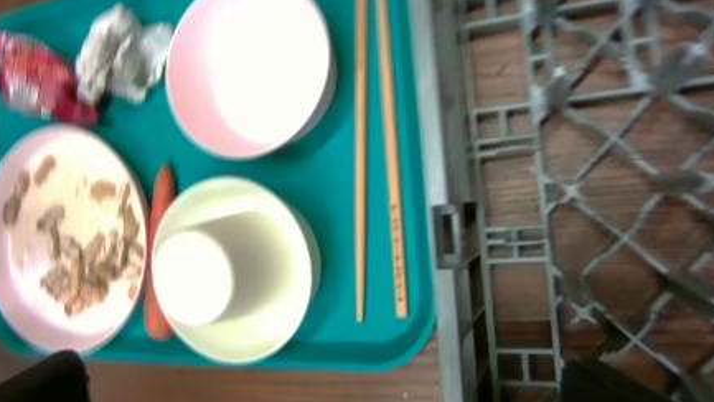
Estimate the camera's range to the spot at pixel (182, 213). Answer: ~35.0 centimetres.
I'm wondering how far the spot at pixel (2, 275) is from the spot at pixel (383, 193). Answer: ~35.6 centimetres.
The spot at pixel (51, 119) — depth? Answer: ~44.7 centimetres.
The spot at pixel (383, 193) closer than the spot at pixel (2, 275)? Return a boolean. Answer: True
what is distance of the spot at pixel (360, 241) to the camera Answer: ~35.9 centimetres.
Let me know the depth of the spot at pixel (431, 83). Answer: ~24.7 centimetres.
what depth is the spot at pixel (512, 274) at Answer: ~33.0 centimetres.
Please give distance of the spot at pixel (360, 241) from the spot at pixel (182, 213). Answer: ~12.0 centimetres.
